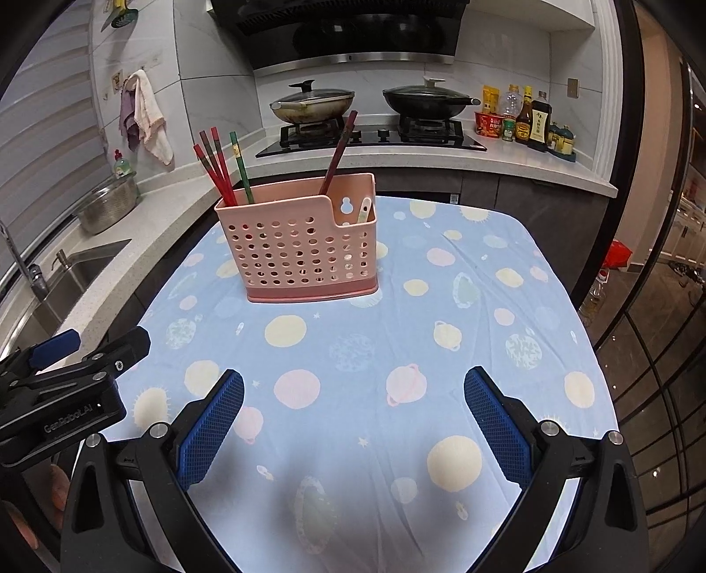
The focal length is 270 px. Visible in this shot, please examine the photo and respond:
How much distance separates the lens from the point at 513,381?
250mm

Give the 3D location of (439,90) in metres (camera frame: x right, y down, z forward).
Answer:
(0.295, -0.716, 0.716)

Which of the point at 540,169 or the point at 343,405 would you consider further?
the point at 540,169

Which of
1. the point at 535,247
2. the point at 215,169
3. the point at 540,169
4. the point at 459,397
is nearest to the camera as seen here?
the point at 459,397

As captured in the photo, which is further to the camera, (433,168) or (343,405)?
(433,168)

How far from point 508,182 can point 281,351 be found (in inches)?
30.87

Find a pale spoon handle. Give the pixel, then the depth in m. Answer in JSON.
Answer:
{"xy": [364, 210], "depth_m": 0.333}

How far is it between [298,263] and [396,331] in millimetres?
141

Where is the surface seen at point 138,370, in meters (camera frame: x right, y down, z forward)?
(-0.297, 0.102, 0.278)

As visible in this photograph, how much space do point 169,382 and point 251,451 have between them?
0.147 m

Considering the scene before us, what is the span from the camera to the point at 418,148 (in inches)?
27.74

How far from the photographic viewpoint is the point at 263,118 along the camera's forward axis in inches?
42.83

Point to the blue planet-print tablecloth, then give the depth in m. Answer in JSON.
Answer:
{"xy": [375, 344], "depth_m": 0.303}

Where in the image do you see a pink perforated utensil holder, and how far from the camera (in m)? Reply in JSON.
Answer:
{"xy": [300, 251], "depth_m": 0.310}

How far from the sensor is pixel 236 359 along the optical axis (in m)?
0.295

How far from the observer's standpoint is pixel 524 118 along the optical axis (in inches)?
31.42

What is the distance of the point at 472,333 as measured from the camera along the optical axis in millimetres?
303

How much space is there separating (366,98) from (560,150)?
87.7cm

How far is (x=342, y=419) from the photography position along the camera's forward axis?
0.240 meters

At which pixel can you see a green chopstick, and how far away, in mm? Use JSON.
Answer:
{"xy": [241, 165], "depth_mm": 295}

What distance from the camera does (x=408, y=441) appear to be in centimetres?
22.0
